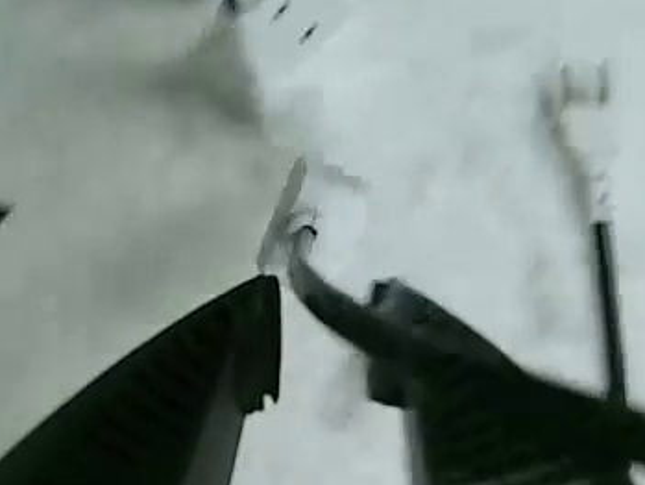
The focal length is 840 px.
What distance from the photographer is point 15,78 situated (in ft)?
0.912

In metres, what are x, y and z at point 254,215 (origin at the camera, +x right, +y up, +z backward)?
(-0.022, 0.009, -0.272)

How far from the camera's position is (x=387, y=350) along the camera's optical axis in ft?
0.383

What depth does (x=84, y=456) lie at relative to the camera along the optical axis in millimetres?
93

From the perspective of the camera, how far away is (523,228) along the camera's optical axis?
27.2 cm

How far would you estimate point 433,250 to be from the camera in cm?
27.1

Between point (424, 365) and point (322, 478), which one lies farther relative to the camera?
point (322, 478)

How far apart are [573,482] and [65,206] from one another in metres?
0.215

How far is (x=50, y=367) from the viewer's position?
0.265 metres

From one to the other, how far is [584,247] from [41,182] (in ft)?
0.580

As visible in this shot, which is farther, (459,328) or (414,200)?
(414,200)

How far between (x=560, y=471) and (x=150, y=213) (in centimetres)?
20.0

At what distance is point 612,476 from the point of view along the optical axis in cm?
9.1

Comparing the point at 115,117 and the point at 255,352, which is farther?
the point at 115,117

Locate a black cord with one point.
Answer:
[511, 380]

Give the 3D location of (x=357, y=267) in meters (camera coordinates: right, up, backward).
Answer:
(0.011, -0.008, -0.271)

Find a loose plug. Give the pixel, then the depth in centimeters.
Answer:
(571, 93), 27.9 centimeters

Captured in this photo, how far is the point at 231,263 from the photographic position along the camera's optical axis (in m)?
0.270

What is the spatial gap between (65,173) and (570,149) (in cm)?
16.6
